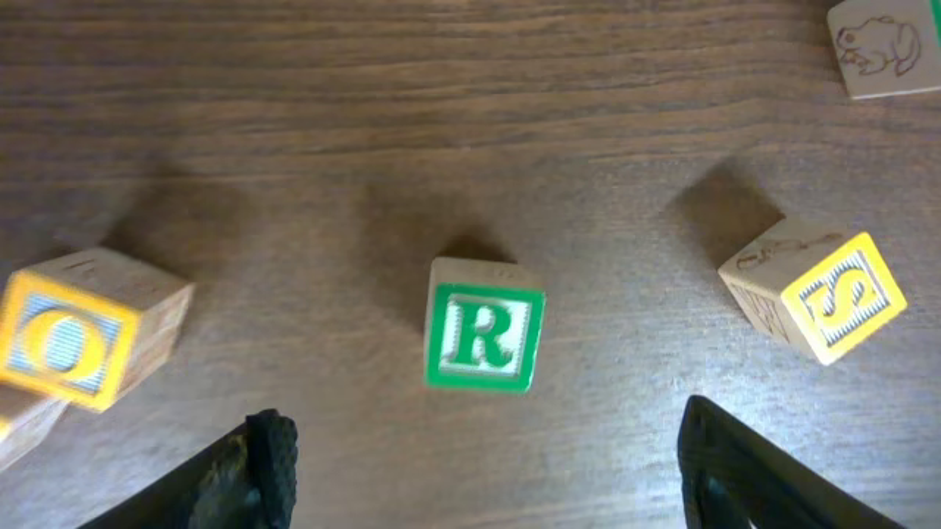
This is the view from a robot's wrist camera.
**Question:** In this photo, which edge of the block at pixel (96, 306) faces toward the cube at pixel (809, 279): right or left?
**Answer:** Right.

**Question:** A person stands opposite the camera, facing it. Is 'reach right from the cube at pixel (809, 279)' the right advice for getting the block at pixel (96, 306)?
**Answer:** Yes.

